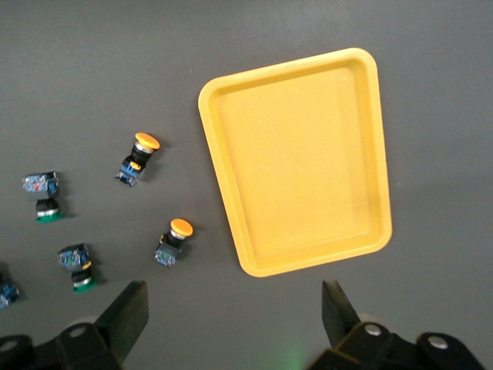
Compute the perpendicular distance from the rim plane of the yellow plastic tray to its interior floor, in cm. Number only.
3.0
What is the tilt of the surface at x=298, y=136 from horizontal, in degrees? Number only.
0
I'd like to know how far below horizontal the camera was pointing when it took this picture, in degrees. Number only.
74
